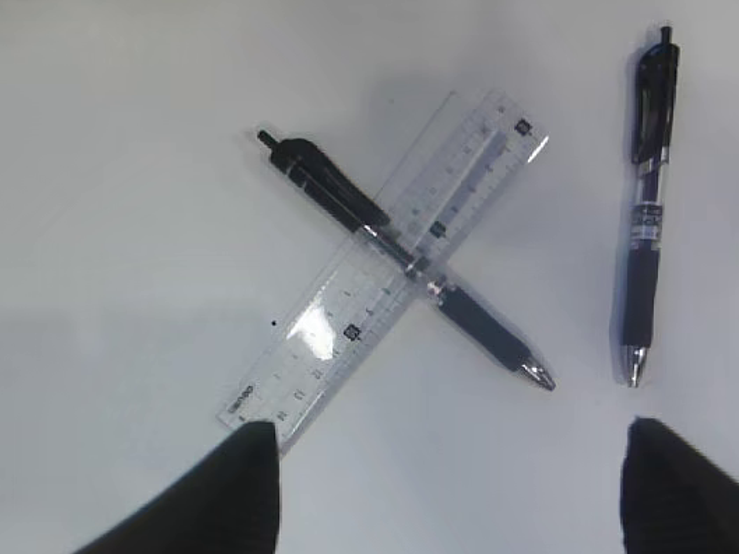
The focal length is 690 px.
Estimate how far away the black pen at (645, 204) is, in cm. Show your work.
Real size ≈ 14.8 cm
Endpoints: (629, 385), (661, 29)
Size in pixels = √((661 - 629)² + (385 - 29)²) = 357 px
Depth = focal length · real size / size in pixels = 690 · 14.8 / 357 = 28.6 cm
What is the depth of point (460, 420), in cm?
26.4
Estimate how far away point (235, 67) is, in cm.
26.6
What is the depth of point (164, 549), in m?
0.08
